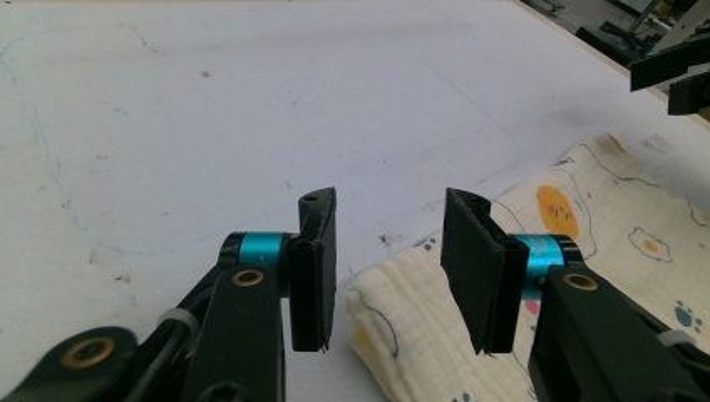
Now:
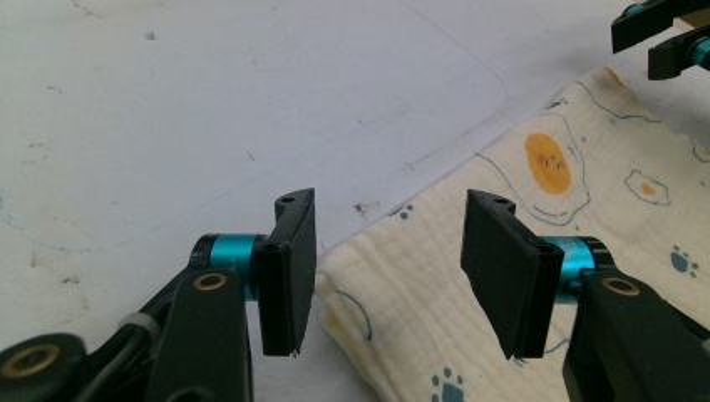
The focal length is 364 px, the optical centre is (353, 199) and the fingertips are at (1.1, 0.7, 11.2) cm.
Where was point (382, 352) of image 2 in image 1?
[406, 370]
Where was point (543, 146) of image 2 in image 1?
[552, 198]
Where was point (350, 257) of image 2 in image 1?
[379, 278]
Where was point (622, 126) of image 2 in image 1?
[624, 187]
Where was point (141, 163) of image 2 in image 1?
[191, 181]
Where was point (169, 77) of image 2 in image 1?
[220, 110]
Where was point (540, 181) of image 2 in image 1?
[550, 229]
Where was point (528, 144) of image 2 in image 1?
[539, 195]
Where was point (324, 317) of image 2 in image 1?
[351, 334]
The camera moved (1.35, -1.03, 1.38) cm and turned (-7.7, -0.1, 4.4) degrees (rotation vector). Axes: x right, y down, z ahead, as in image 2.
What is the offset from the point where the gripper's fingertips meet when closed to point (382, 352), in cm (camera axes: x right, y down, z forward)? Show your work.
Match in image 1: (406, 370)
Lens distortion: small
Without the rotation = (406, 370) rotated by (7.7, 0.1, -4.4) degrees = (414, 309)
Disparity in y = 309 - 352 = -43 px
Pixels from centre = 309 - 199 = 110 px
Depth = (focal length × move down - pixels from centre × move ahead) / disparity = (364 × (-1.03) - 110 × 1.38) / (-43) = (-374.92 - 151.8) / (-43) = -526.72 / (-43) = 12.2 cm
Right of the camera = (x - centre x) × depth / focal length = (382 - 353) × 12.2 / 364 = 1.0 cm
Down from the camera = (y - centre y) × depth / focal length = (352 - 199) × 12.2 / 364 = 5.1 cm
Offset = (right, down, depth) - fingertips = (1.0, 5.1, 12.2) - (1.1, 0.7, 11.2) = (-0.1, 4.4, 1.0) cm
Between the fingers? no
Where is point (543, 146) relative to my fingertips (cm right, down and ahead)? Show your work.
Match in image 1: (552, 198)
Lens distortion: small
Without the rotation = (552, 198) rotated by (7.7, 0.1, -4.4) degrees = (553, 133)
Disparity in y = 133 - 146 = -13 px
Pixels from centre = 133 - 199 = -66 px
Depth = (focal length × move down - pixels from centre × move ahead) / disparity = (364 × (-1.03) - (-66) × 1.38) / (-13) = (-374.92 - (-91.08)) / (-13) = -283.84 / (-13) = 21.8 cm
Right of the camera = (x - centre x) × depth / focal length = (543 - 353) × 21.8 / 364 = 11.4 cm
Down from the camera = (y - centre y) × depth / focal length = (146 - 199) × 21.8 / 364 = -3.2 cm
Offset = (right, down, depth) - fingertips = (11.4, -3.2, 21.8) - (1.1, 0.7, 11.2) = (10.3, -3.9, 10.6) cm
Between the fingers? no
